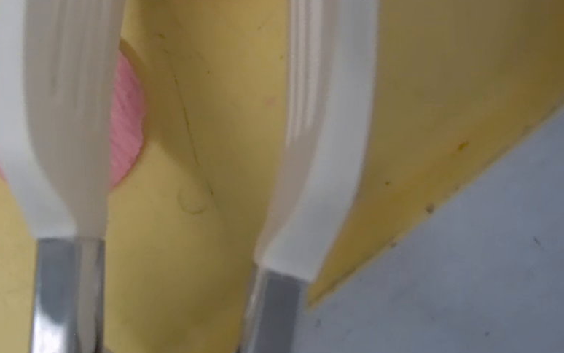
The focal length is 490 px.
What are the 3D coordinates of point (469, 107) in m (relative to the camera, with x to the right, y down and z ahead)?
(0.044, -0.017, 0.140)

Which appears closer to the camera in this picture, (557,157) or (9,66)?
(9,66)

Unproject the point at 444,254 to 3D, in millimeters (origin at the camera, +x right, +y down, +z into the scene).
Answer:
(40, 19, 147)

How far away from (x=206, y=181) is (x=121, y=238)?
0.026 metres

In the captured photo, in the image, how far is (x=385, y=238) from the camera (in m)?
0.128

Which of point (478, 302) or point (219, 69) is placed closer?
point (219, 69)

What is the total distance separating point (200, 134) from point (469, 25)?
0.072 meters

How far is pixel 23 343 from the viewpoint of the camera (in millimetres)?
121

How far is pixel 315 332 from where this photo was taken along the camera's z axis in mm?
142

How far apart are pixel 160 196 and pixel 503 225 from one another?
0.090 meters

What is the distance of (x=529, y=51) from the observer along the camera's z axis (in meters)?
0.141

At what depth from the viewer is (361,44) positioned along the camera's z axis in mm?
61

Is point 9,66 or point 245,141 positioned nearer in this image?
point 9,66

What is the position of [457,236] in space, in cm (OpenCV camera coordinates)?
(4.3, 1.4, 14.8)

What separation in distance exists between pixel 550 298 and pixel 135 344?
11.0 centimetres

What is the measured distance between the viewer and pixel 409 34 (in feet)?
0.442

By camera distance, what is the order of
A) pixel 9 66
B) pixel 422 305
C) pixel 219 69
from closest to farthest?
pixel 9 66, pixel 219 69, pixel 422 305

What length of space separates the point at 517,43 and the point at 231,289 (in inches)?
3.64

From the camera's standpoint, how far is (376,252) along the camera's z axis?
12.7 centimetres

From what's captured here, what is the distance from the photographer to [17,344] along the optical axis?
0.120 metres

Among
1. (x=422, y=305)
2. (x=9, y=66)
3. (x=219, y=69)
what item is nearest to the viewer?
(x=9, y=66)

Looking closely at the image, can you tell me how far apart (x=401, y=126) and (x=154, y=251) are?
70 millimetres

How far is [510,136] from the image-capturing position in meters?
0.133
